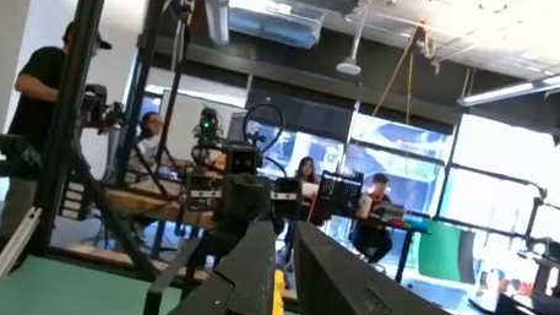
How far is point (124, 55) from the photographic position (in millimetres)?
3784

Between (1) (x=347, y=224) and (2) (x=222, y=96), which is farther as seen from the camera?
(2) (x=222, y=96)

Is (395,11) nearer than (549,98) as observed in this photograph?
Yes

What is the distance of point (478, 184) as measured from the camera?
4819 mm

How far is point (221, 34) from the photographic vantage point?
4481mm

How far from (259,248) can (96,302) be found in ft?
1.97

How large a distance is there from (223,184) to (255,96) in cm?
419.5

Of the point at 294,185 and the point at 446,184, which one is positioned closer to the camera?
the point at 294,185

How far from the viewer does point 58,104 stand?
685 mm

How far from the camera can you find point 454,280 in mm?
4578

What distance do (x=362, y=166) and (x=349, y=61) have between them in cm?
121.7

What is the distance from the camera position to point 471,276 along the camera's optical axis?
4612 mm

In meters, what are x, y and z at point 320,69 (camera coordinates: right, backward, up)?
(0.465, -4.792, 1.033)

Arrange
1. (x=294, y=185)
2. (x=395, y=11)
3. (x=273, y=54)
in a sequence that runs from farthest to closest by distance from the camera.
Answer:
(x=273, y=54) → (x=395, y=11) → (x=294, y=185)

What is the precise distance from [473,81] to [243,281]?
17.822 feet

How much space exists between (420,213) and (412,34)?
200.2 centimetres

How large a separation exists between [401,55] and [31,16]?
3.91m

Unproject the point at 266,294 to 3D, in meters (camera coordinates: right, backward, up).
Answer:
(-0.002, -0.069, -0.024)

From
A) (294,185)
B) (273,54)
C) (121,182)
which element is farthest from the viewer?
(273,54)

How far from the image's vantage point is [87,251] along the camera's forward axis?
74.8 cm

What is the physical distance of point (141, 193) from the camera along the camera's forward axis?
1.79 metres

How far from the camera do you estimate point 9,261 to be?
609 mm

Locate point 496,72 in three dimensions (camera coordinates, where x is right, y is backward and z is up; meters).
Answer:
(2.566, -4.945, 0.999)
